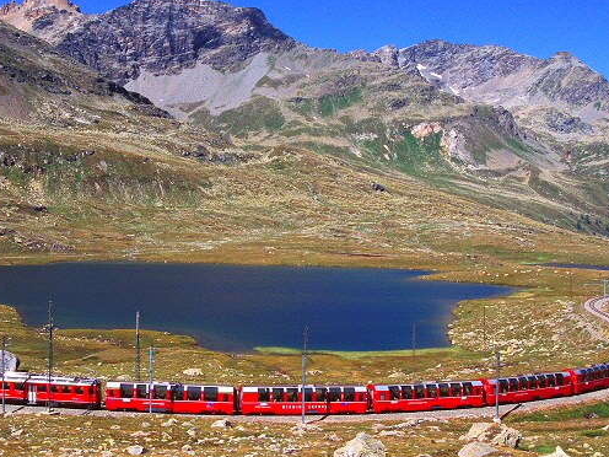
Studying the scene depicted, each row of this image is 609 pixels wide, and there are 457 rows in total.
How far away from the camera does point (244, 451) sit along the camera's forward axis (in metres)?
42.1

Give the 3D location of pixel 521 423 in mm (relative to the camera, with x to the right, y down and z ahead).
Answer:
(19012, 17257, 58176)

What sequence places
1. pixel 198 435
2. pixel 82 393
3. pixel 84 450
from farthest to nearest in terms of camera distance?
pixel 82 393 → pixel 198 435 → pixel 84 450

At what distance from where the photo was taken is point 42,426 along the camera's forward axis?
47.3 meters

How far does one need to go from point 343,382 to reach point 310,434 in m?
24.2

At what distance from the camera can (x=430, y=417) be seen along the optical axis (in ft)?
195

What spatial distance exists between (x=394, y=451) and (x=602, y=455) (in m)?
12.6

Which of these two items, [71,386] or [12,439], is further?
[71,386]

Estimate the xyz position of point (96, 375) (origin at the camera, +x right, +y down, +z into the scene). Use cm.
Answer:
(-2450, 1732, 7346)

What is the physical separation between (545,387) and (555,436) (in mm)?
20103

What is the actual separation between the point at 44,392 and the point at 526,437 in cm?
4075

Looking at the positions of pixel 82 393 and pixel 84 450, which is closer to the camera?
pixel 84 450

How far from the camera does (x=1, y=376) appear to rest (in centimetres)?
5563

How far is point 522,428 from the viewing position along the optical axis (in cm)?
5539

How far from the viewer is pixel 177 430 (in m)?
48.5

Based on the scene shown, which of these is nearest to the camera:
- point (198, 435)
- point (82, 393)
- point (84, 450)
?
point (84, 450)

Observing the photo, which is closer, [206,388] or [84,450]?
[84,450]

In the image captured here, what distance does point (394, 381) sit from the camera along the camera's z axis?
249 feet

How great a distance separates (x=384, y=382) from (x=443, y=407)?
12981 mm

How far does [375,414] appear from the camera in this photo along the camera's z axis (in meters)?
61.2

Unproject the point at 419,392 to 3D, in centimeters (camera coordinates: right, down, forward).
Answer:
(1081, 1566, 6192)

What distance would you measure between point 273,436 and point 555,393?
34.5 m

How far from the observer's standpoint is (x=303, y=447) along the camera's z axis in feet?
143
